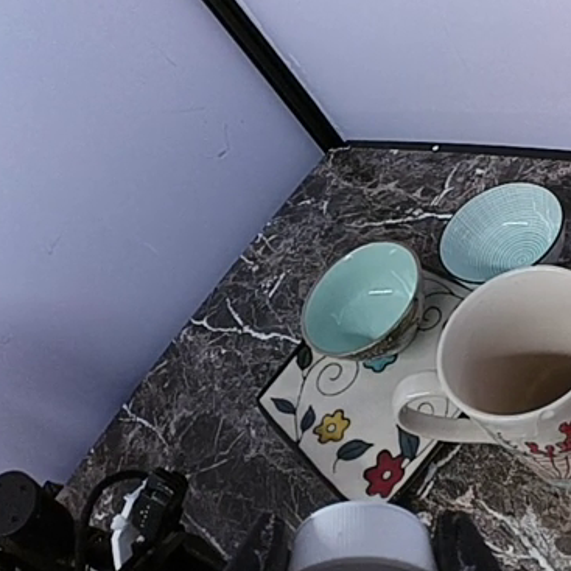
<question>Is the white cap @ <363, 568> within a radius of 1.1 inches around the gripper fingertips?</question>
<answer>yes</answer>
